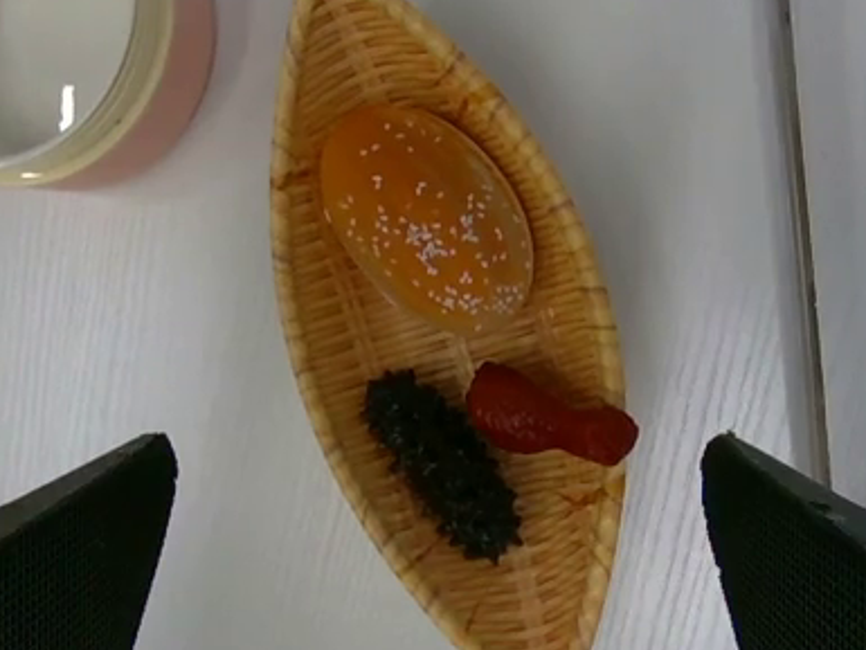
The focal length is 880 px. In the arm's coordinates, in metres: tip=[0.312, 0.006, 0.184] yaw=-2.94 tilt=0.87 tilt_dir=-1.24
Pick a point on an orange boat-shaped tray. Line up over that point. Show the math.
Orange boat-shaped tray: at (522, 615)
Spot straight below the gripper: (503, 384)
Gap right in the picture ≈ 0.008 m
Gap up in the picture ≈ -0.076 m
Picture right, in the arm's axes = (cos(yaw), sin(yaw)) = (cos(-2.94), sin(-2.94)) = (-0.980, -0.200)
Picture up, in the arm's axes = (-sin(yaw), cos(yaw)) = (0.200, -0.980)
Move = gap right · picture right + gap up · picture up = 0.008 · (-0.980, -0.200) + (-0.076) · (0.200, -0.980) = (-0.023, 0.073) m
New position = tip + move = (0.312, 0.006) + (-0.023, 0.073) = (0.289, 0.079) m
Length of the move = √((-0.023)² + 0.073²) = 0.077 m
Lined up to begin with (within 0.02 m)? 0.077 ≥ 0.02, so no
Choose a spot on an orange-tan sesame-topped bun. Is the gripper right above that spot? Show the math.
Orange-tan sesame-topped bun: at (421, 208)
Spot straight below the gripper: (503, 384)
Gap right in the picture ≈ -0.023 m
Gap up in the picture ≈ 0.055 m
Picture right, in the arm's axes = (cos(yaw), sin(yaw)) = (cos(-2.94), sin(-2.94)) = (-0.980, -0.200)
Picture up, in the arm's axes = (-sin(yaw), cos(yaw)) = (0.200, -0.980)
Move = gap right · picture right + gap up · picture up = -0.023 · (-0.980, -0.200) + 0.055 · (0.200, -0.980) = (0.034, -0.049) m
New position = tip + move = (0.312, 0.006) + (0.034, -0.049) = (0.346, -0.043) m
Length of the move = √(0.034² + (-0.049)²) = 0.060 m
Lined up (within 0.02 m)? 0.060 ≥ 0.02, so no
